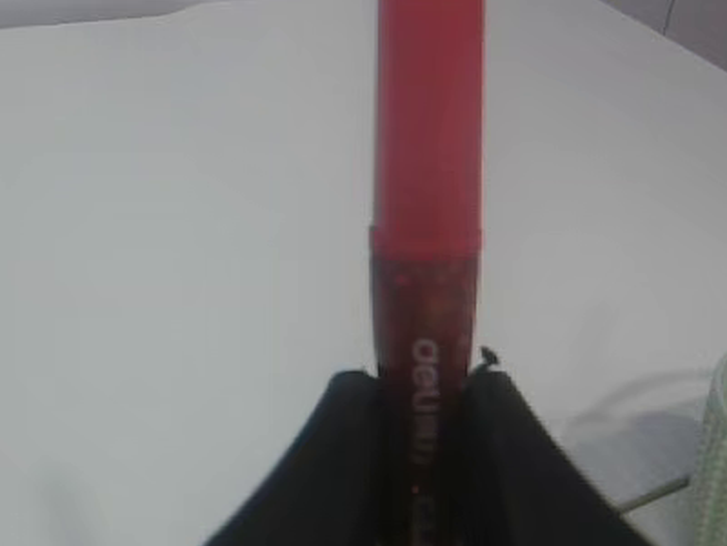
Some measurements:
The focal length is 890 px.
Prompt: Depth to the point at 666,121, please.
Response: roughly 0.672 meters

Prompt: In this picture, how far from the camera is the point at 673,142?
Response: roughly 0.643 meters

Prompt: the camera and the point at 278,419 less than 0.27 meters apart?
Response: no

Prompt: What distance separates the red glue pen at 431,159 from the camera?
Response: roughly 0.101 meters

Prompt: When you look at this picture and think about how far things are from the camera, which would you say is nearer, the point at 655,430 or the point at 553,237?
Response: the point at 655,430

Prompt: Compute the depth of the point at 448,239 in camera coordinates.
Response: roughly 0.103 meters

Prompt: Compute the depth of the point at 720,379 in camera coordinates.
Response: roughly 0.309 meters

